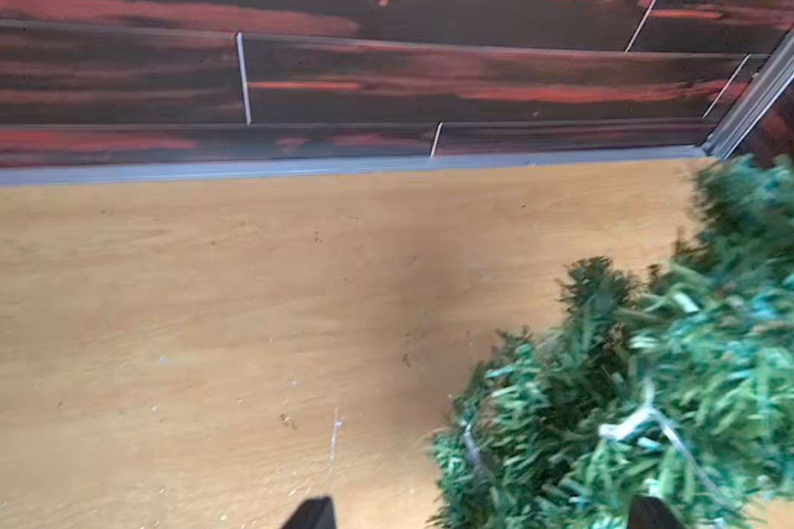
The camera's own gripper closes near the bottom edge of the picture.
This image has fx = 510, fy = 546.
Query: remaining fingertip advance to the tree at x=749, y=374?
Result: The tree at x=749, y=374: 72 millimetres.
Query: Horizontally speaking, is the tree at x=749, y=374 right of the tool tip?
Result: Yes.
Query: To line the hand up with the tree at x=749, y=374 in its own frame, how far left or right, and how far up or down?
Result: Go 94 millimetres to the right and 29 millimetres down.
